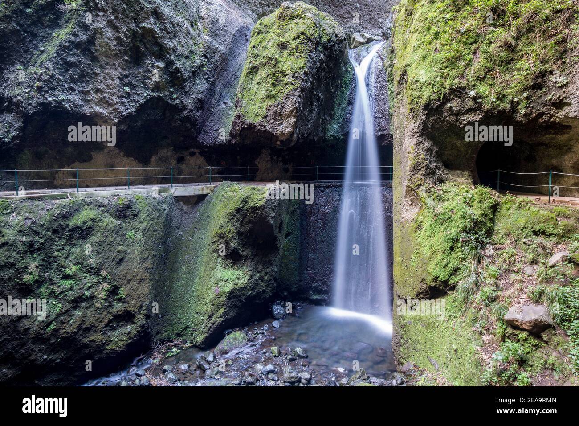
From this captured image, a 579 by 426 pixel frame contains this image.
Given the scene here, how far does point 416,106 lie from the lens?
775 centimetres

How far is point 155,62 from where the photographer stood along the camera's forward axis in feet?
35.9

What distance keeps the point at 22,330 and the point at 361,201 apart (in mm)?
10467

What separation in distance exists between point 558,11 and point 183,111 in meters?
11.0

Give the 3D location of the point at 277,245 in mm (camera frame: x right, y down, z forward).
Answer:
(-429, 1132, 10898)

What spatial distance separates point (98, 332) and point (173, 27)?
10.3 meters

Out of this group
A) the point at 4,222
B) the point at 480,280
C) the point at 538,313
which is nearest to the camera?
the point at 538,313

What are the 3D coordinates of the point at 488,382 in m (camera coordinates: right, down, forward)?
(3.45, 2.94, 5.40)

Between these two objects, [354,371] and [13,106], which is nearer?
[354,371]

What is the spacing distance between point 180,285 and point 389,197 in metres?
7.81

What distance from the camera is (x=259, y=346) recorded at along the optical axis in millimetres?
9359

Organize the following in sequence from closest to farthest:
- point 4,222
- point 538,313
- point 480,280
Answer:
point 538,313
point 480,280
point 4,222

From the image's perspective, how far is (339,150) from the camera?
13070 millimetres

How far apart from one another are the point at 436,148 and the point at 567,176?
11.2ft

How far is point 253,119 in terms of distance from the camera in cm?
1066

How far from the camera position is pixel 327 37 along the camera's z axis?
11.4m

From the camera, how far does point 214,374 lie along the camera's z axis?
8.05m

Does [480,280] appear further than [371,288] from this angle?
No

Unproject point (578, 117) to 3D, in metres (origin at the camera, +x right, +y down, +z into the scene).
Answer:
(6.18, -2.04, 6.66)

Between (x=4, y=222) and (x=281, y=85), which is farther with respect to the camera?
(x=281, y=85)

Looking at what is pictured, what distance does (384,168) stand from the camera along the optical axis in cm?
1287

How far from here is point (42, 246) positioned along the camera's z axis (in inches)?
318

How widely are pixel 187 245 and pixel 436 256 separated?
7.68m
